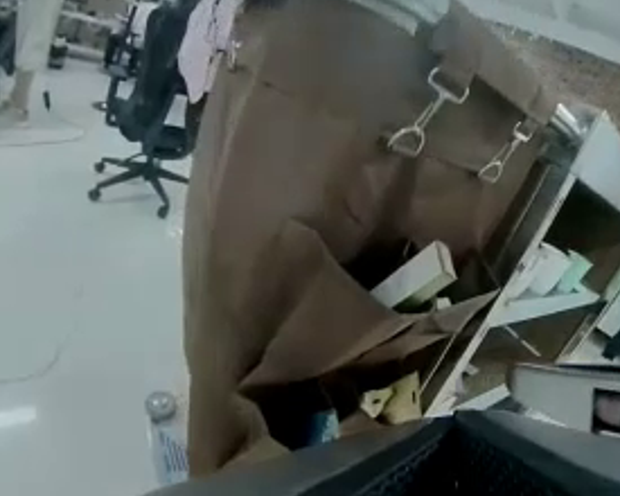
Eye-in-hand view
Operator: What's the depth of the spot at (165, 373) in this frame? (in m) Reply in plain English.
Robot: The distance from the camera to the spot at (165, 373) is 1.089 meters.
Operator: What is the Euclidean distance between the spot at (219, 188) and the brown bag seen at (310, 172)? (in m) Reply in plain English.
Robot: As the crow flies, the spot at (219, 188) to the brown bag seen at (310, 172) is 0.062 meters.
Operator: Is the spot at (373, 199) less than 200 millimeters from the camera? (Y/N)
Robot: N
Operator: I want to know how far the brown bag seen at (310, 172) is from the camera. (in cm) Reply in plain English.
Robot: The z-distance from the camera to the brown bag seen at (310, 172) is 22.5 centimeters.
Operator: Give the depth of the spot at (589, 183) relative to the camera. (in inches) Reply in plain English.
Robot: From where the picture was taken, the spot at (589, 183) is about 12.0 inches away.
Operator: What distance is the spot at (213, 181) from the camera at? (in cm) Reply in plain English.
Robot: The camera is separated from the spot at (213, 181) by 25.1 centimeters.
